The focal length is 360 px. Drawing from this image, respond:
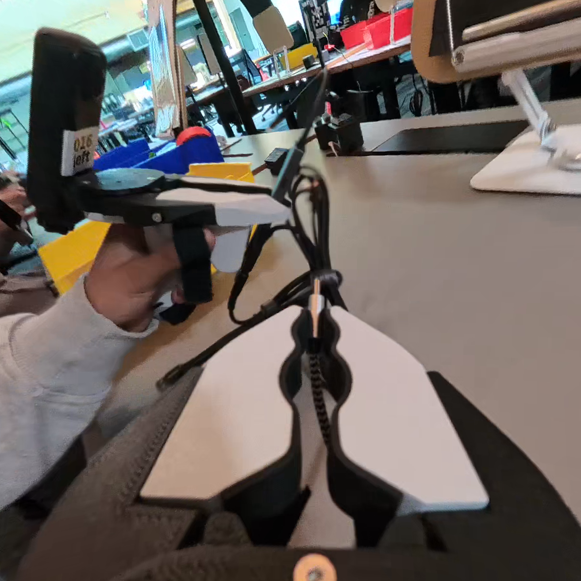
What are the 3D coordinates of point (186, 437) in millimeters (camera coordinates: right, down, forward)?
(-22, 32, 75)

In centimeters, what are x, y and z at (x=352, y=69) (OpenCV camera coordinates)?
(37.2, -124.2, 219.9)

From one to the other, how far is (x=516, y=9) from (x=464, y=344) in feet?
0.954

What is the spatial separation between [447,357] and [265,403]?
0.687 ft

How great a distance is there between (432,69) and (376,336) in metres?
0.400

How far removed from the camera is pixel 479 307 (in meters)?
0.279

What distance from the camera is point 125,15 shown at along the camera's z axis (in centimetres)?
571.0

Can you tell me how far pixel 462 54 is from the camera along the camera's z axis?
357 millimetres

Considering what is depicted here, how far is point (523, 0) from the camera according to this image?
314mm

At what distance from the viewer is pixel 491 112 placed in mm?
624

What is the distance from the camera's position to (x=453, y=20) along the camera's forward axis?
14.36 inches

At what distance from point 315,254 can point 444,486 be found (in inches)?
8.77

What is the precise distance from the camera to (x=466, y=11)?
13.93 inches

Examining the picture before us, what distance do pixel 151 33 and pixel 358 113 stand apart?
939 millimetres

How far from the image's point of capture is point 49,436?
0.948 feet

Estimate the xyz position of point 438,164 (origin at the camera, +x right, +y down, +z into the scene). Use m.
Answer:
(0.222, -0.180, 0.538)

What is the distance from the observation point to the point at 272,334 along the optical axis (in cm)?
11.1
